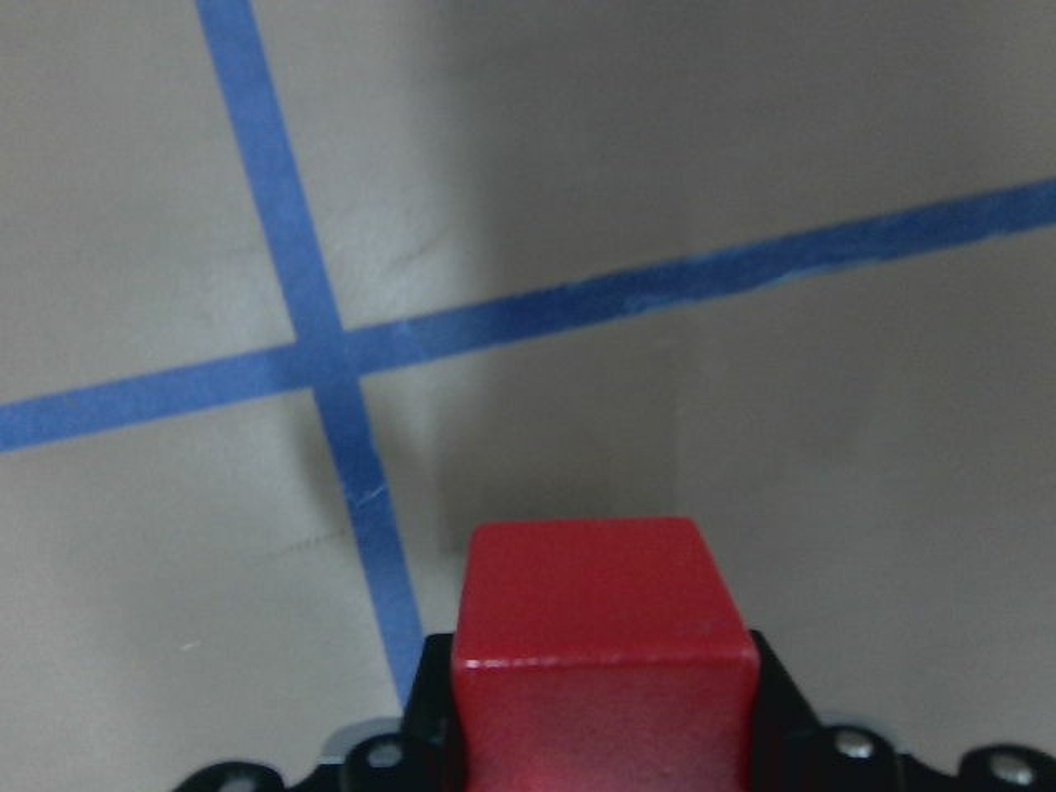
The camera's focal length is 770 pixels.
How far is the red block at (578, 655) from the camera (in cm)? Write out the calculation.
True size ≈ 4.8 cm
Edges: (454, 655), (756, 655)
Size in the image = 756 − 454 = 302 px
Depth = focal length × true size ÷ size in the image = 770 × 4.8 ÷ 302 = 12.2 cm
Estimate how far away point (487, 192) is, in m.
0.152
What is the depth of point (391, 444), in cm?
16.6
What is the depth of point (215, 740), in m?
0.183
